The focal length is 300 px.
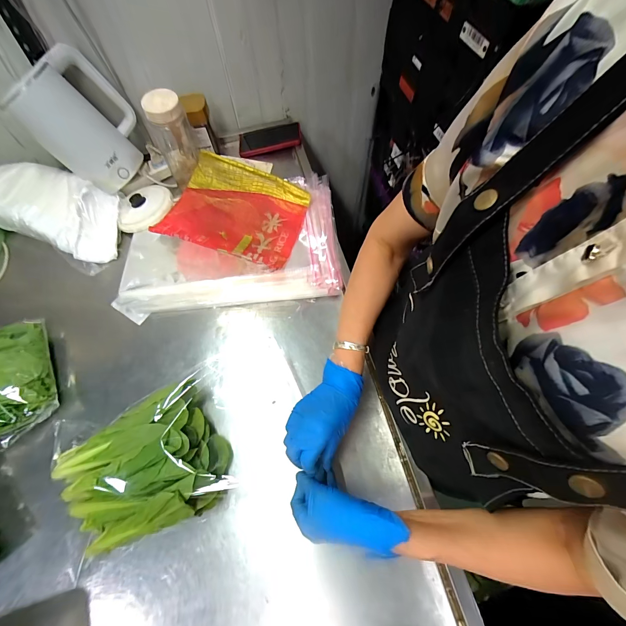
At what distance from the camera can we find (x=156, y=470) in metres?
0.394

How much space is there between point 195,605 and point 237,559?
0.074 meters

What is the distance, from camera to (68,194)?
2.319 feet

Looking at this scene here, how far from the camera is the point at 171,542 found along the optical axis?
425 mm

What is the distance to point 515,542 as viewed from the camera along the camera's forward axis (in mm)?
302

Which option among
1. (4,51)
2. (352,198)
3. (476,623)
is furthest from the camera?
(352,198)

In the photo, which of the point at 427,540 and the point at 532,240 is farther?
the point at 427,540

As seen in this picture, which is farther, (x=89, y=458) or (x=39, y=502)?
(x=39, y=502)

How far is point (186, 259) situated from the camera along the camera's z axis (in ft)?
2.263

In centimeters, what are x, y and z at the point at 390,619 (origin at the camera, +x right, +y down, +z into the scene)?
(10.0, 39.6, 38.7)

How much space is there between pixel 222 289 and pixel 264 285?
8.4 cm

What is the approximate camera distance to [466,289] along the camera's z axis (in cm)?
24.1

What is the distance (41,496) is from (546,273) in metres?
0.726

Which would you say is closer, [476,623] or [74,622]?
[476,623]

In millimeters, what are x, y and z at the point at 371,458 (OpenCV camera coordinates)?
(90, 225, 467)

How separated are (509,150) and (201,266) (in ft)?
1.954

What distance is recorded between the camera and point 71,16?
23.70 inches

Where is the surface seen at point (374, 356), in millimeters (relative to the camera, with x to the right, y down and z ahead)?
(98, 70, 485)

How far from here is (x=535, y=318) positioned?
0.642ft

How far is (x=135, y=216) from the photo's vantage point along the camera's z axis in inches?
27.90

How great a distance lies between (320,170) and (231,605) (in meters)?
1.190

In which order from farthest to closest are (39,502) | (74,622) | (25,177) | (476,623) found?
(25,177), (39,502), (74,622), (476,623)

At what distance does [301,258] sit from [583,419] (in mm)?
520
